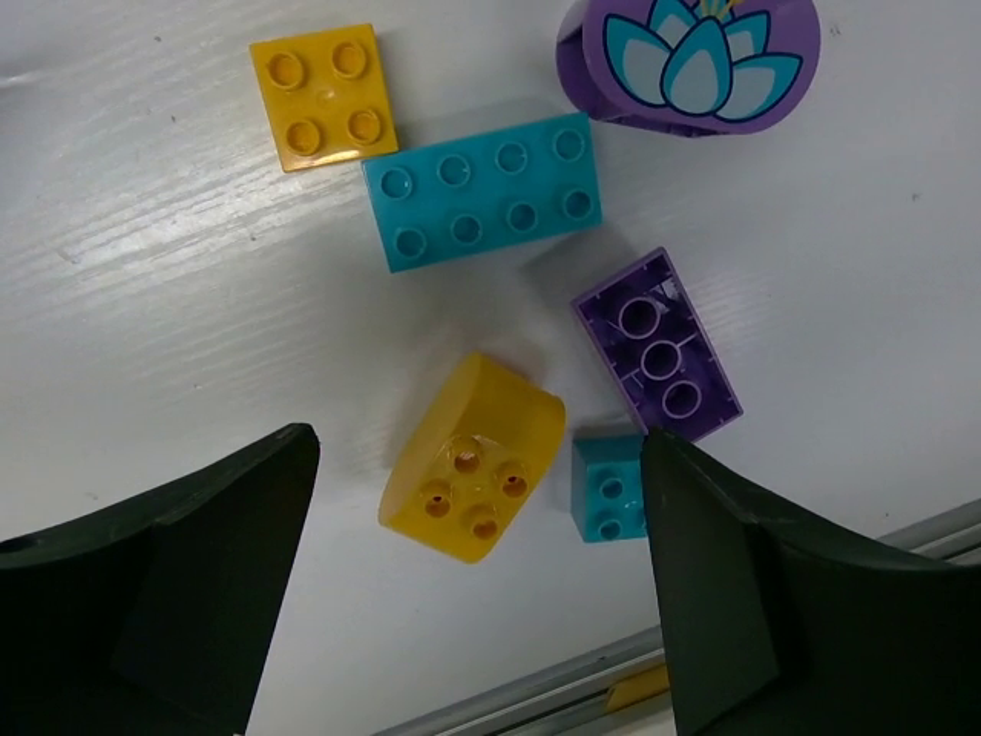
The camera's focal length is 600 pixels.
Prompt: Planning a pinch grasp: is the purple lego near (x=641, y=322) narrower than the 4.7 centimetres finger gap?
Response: Yes.

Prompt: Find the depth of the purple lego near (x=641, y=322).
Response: The depth is 18.6 centimetres.

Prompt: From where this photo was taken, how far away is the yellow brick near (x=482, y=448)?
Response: 17.1 centimetres from the camera.

